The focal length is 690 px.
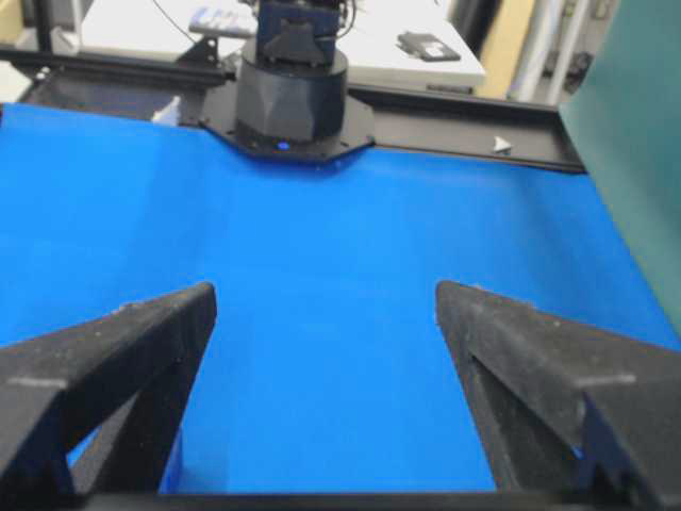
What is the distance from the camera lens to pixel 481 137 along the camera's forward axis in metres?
0.855

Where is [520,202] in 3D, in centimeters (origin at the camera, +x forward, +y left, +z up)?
(74.9, -19.9, 6.6)

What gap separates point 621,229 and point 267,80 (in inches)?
16.08

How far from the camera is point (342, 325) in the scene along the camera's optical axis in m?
0.576

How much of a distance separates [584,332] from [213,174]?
25.22 inches

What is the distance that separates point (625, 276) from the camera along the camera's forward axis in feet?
2.216

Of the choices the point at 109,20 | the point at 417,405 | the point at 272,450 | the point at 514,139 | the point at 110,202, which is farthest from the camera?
the point at 109,20

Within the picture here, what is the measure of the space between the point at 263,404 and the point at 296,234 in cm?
20.5

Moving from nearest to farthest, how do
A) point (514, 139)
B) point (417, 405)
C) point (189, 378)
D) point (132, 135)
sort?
point (189, 378)
point (417, 405)
point (132, 135)
point (514, 139)

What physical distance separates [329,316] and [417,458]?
0.148 m

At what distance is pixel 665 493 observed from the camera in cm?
7.8

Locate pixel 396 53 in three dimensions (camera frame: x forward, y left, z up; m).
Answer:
(1.148, -0.098, 0.349)

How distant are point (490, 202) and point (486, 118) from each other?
0.206m

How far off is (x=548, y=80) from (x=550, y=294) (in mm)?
2113

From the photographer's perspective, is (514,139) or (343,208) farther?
(514,139)

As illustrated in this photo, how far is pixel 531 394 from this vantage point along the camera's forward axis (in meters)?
0.103

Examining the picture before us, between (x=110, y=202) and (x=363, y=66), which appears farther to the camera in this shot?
(x=363, y=66)

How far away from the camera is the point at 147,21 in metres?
1.089

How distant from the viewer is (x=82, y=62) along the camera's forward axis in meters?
0.867

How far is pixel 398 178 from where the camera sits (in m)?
0.753

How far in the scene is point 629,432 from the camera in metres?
0.079

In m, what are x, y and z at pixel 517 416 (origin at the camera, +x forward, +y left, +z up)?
(0.125, -0.033, -0.028)

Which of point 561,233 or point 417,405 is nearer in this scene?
point 417,405
